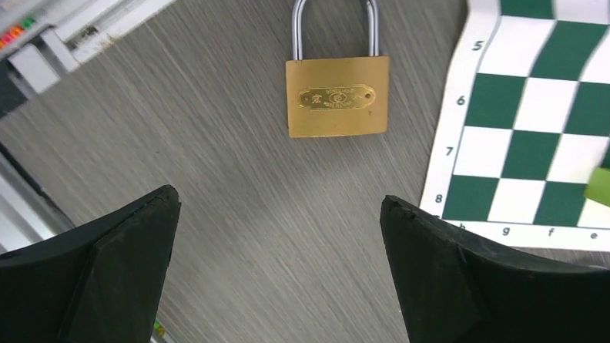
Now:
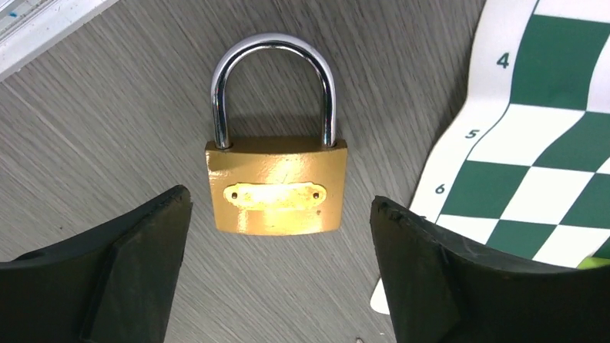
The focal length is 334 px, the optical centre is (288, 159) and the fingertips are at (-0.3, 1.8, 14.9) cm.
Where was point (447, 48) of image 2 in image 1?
out of view
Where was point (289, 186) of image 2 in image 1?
[347, 88]
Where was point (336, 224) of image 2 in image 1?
[384, 127]
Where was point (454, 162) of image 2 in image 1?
[468, 74]
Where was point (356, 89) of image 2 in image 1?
[390, 18]
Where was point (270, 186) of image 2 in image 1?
[333, 88]
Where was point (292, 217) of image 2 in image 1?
[349, 118]
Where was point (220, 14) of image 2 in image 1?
out of view
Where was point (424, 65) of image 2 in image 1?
out of view
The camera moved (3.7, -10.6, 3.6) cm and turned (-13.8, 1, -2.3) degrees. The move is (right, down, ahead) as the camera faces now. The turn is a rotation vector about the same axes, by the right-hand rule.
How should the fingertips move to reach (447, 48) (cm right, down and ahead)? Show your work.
In image 1: out of view, so can't triangulate
Depth by eye: about 14.4 cm
Right of the camera = (x - centre x) * depth / focal length = (447 - 288) * 14.4 / 334 = 6.9 cm
Down from the camera = (y - centre y) * depth / focal length = (48 - 159) * 14.4 / 334 = -4.8 cm
Offset = (right, down, depth) - fingertips = (6.9, -4.8, 14.4) - (-0.3, 1.8, 14.9) = (7.2, -6.6, -0.5) cm
If I closed now, would that point be between the fingertips? no
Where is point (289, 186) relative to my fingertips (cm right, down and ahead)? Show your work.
In image 1: (347, 88)
Lens distortion: small
Corrected for the turn = (347, 88) rotated by (13.8, -1, 2.3) degrees = (350, 1)
Disparity in y = 1 - 186 = -185 px
Pixels from centre = 1 - 159 = -158 px
Depth = (focal length * move down - pixels from centre * move ahead) / disparity = (334 * (-10.6) - (-158) * 3.6) / (-185) = (-3540.4 - (-568.8)) / (-185) = -2971.6 / (-185) = 16.1 cm
Right of the camera = (x - centre x) * depth / focal length = (289 - 288) * 16.1 / 334 = 0.0 cm
Down from the camera = (y - centre y) * depth / focal length = (186 - 159) * 16.1 / 334 = 1.3 cm
Offset = (right, down, depth) - fingertips = (0.0, 1.3, 16.1) - (-0.3, 1.8, 14.9) = (0.3, -0.5, 1.2) cm
If I closed now, would that point be between the fingertips? maybe
